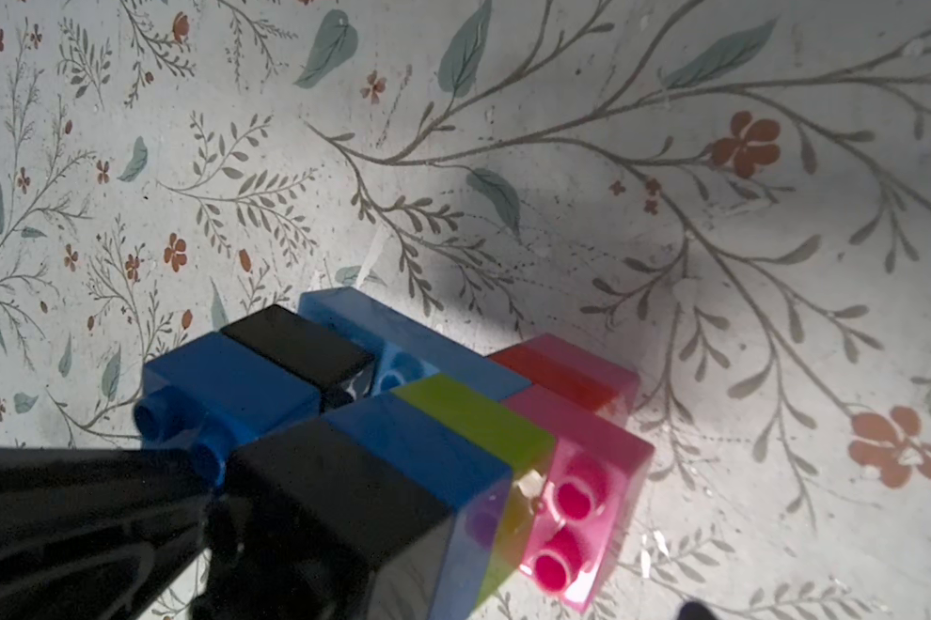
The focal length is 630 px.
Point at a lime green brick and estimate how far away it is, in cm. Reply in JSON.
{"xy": [497, 429], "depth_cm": 12.4}
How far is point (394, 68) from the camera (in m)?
0.219
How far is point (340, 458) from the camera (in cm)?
10.0
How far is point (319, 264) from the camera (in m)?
0.243
